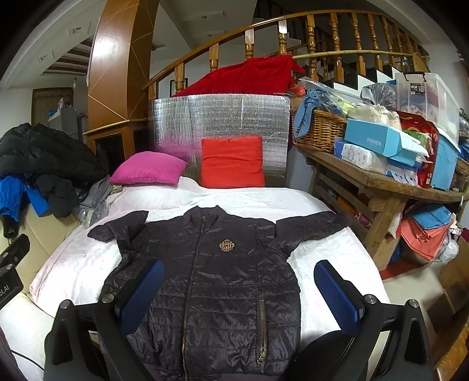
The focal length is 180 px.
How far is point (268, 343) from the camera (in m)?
0.27
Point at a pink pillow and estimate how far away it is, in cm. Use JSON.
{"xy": [148, 171], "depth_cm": 79.1}
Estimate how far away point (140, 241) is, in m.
0.51
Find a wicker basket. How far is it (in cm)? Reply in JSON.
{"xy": [319, 129], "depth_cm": 74.9}
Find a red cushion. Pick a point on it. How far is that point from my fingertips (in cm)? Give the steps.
Where the fingertips would meet: at (238, 255), depth ≈ 12.9 cm
Red cushion: at (233, 163), depth ≈ 108.6 cm
Ahead = object depth - fingertip depth = 108.6 - 12.9 = 95.7 cm
Right of the fingertips ≈ -2.3 cm
Down from the fingertips ≈ -30.1 cm
Straight-line distance = sqrt(ahead^2 + right^2 + down^2) = sqrt(95.7^2 + (-2.3)^2 + (-30.1)^2) = 100.3 cm
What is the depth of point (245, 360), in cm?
24.2
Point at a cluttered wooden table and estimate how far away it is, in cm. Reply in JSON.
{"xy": [381, 182], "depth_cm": 45.9}
